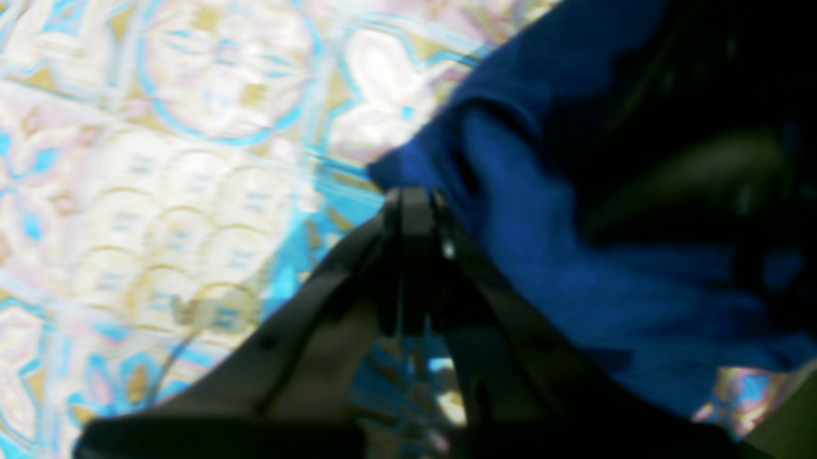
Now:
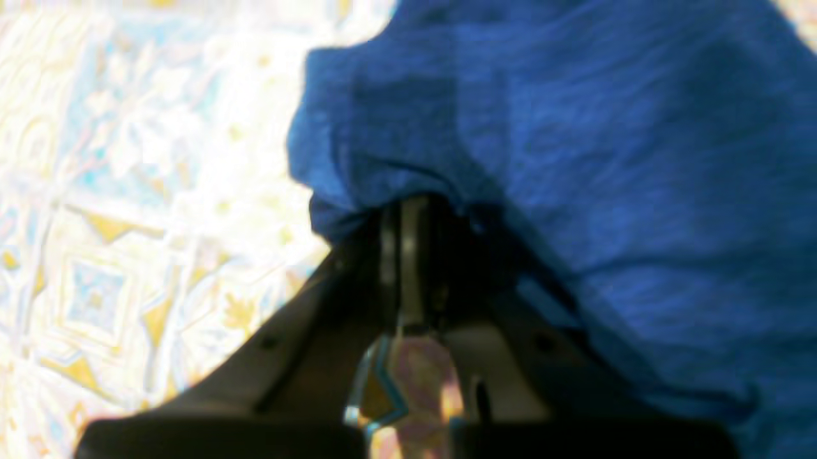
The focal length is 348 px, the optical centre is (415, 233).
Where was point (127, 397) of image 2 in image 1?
[94, 95]
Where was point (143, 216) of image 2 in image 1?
out of view
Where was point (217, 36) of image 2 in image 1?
out of view
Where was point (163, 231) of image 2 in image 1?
out of view
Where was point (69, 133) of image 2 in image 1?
out of view
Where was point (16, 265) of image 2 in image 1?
out of view
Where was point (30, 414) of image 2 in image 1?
out of view
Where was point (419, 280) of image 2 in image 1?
moved
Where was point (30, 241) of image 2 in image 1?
out of view
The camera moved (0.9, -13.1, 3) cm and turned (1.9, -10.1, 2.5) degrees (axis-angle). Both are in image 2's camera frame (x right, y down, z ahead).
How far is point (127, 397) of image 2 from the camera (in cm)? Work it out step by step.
In image 1: (94, 95)
Lens distortion: small
With the camera's turn undone = (94, 95) rotated by (-1.9, 10.1, -2.5) degrees = (191, 136)
Disparity in y = 136 - 397 = -261 px
Pixels from centre = 136 - 233 = -97 px
Depth = (focal length * move down - pixels from centre * move ahead) / disparity = (348 * (-13.1) - (-97) * 3) / (-261) = (-4558.8 - (-291)) / (-261) = -4267.8 / (-261) = 16.4 cm
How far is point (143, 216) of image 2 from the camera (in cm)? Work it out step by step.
In image 1: out of view, so can't triangulate
Estimated depth ≈ 16.3 cm
